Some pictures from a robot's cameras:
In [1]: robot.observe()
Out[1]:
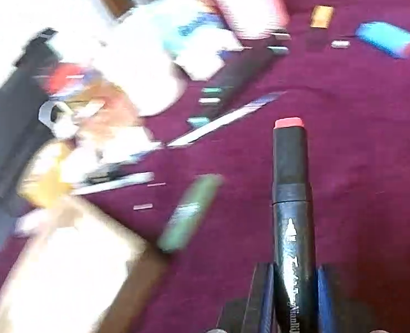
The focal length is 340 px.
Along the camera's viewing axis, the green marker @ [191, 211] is 310 millimetres out.
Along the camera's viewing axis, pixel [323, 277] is 104 millimetres out.
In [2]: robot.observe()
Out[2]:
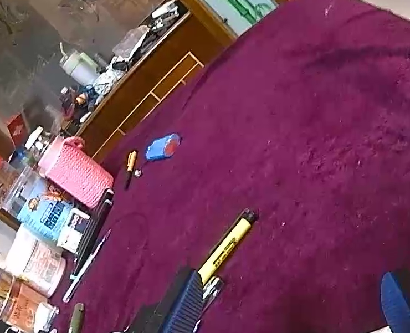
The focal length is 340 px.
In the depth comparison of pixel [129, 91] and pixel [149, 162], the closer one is pixel [149, 162].
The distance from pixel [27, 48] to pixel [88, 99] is 442 millimetres.
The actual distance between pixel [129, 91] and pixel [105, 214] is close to 810 millimetres.
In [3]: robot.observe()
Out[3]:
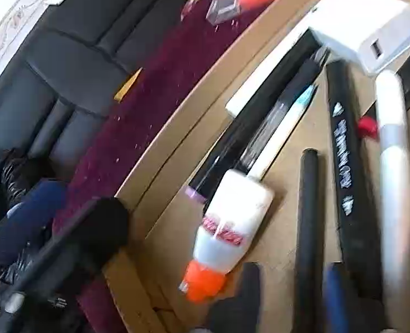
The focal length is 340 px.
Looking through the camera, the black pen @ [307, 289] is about 132 millimetres away.
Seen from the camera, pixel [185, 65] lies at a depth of 335 millimetres.
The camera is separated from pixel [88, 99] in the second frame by 1327 millimetres.
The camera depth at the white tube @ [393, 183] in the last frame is 119 millimetres.
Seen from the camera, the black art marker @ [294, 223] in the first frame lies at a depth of 115 millimetres.
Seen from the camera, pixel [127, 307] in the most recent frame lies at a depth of 170 millimetres.
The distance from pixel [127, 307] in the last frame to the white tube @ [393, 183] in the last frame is 146 millimetres.
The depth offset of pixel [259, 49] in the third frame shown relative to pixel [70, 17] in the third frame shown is -797 millimetres.
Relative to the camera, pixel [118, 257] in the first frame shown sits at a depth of 331 millimetres.
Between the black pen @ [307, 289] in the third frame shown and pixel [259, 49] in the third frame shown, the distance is 168 millimetres.
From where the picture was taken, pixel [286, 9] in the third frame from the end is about 507 millimetres away.
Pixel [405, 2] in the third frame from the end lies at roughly 373 millimetres from the camera.
